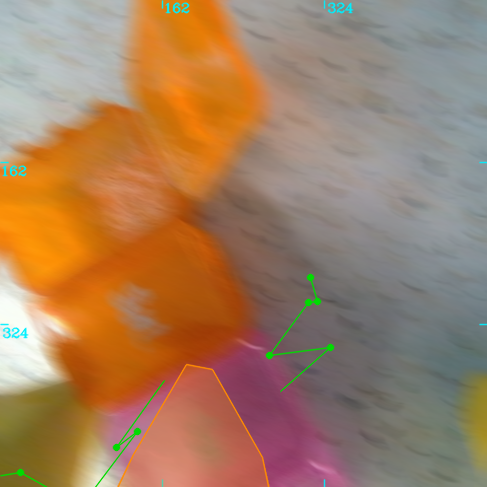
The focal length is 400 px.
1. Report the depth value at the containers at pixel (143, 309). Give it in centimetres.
8.2 cm
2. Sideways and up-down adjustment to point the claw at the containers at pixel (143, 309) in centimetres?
Left by 2.9 cm, then up by 2.4 cm
